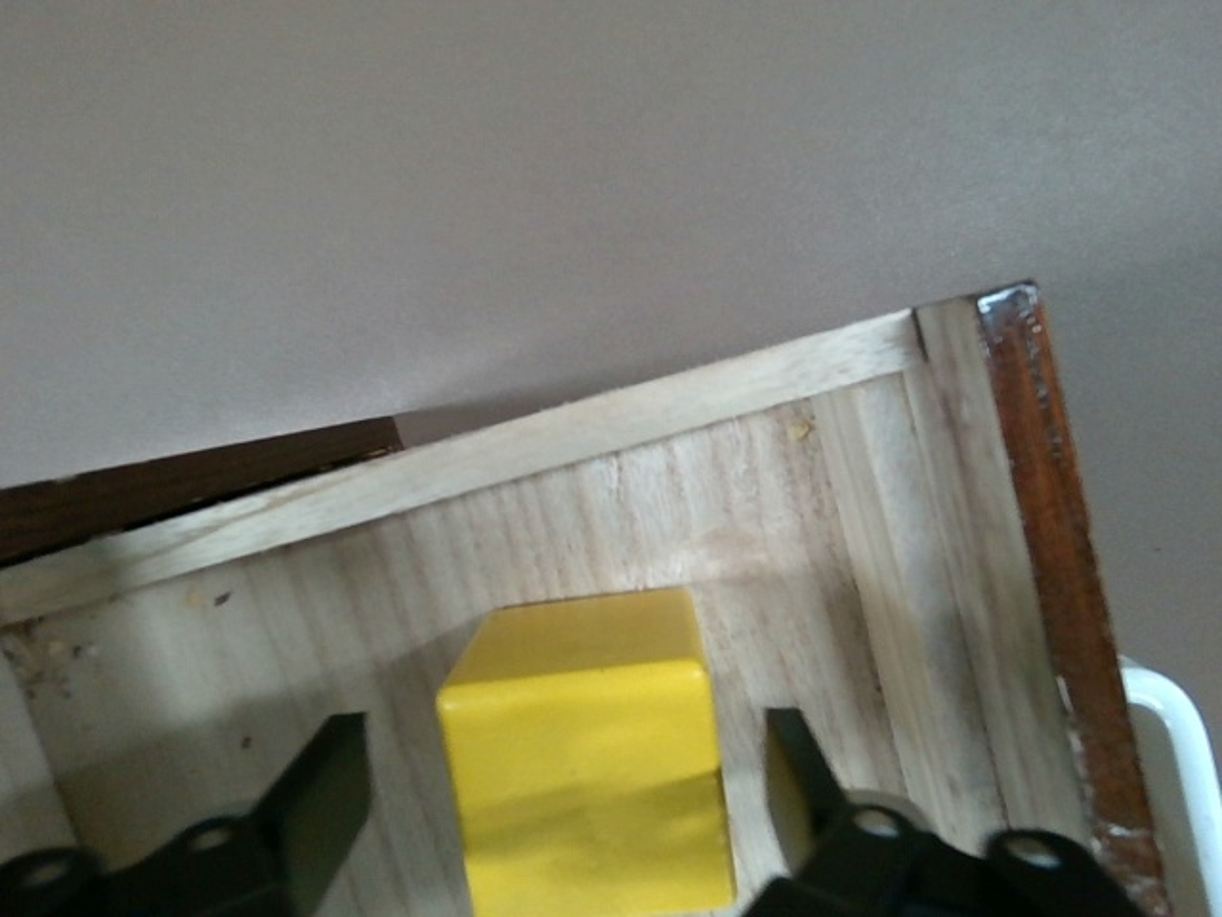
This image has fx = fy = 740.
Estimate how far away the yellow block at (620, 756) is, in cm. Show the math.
Physical size: about 4.9 cm
Edge pixels: (451, 777), (717, 745)
Size in pixels = sqrt((717 - 451)^2 + (777 - 745)^2) = 268 px
Distance from the camera = focal length * physical size / size in pixels = 740 * 4.9 / 268 = 13.5 cm
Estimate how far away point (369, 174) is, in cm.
28.3
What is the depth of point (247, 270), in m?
0.29
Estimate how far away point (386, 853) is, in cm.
18.5
